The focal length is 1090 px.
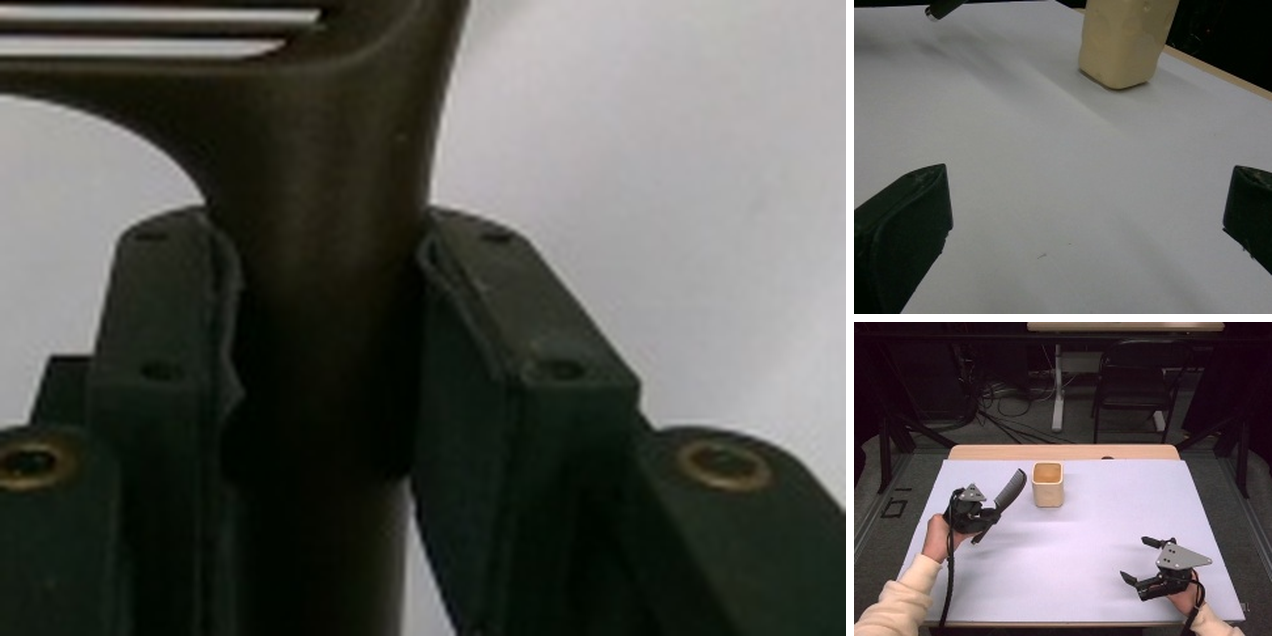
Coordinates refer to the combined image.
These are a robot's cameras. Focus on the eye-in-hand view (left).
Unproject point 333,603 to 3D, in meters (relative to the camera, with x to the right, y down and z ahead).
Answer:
(-0.007, 0.022, 0.084)

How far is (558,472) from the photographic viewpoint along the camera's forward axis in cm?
7.1

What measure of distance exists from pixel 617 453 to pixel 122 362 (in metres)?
0.032

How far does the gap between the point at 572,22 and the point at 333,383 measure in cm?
16.0

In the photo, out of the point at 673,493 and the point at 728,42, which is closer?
the point at 673,493

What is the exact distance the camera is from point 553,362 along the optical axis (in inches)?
2.82

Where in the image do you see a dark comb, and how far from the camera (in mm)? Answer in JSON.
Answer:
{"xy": [318, 77], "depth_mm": 77}

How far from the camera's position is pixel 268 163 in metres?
0.079

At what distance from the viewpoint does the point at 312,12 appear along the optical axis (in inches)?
3.16

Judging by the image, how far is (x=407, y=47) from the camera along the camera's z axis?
0.078 m

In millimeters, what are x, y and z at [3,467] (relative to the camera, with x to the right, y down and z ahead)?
(-25, 9, 61)

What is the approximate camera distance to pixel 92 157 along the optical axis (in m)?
0.199

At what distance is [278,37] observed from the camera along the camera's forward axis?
3.13 inches

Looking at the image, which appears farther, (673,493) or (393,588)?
(393,588)

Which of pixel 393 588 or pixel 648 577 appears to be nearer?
pixel 648 577

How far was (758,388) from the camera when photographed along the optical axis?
0.648 ft

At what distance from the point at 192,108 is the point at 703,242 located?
14.5 centimetres
